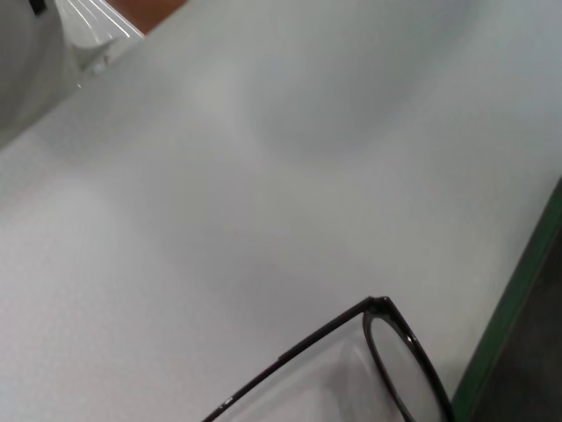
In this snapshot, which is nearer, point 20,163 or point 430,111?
point 20,163

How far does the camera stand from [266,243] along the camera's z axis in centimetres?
24.2

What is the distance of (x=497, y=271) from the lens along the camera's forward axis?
0.262 m

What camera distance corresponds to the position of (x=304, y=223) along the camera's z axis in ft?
0.813

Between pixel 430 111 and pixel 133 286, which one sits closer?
pixel 133 286

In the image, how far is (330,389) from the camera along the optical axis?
238mm

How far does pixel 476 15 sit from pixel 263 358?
21.0cm

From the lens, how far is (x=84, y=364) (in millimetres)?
219

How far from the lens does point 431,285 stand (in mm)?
254

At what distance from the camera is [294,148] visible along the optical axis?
254 mm

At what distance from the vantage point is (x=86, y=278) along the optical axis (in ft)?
0.737

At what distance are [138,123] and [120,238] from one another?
0.053 metres

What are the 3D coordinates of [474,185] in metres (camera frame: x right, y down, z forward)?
(0.094, -0.013, 0.268)

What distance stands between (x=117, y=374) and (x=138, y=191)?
78 mm

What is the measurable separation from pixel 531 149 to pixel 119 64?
0.683 ft

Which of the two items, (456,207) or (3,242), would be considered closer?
(3,242)

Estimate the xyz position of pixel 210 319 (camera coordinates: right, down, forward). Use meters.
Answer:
(-0.033, 0.046, 0.232)
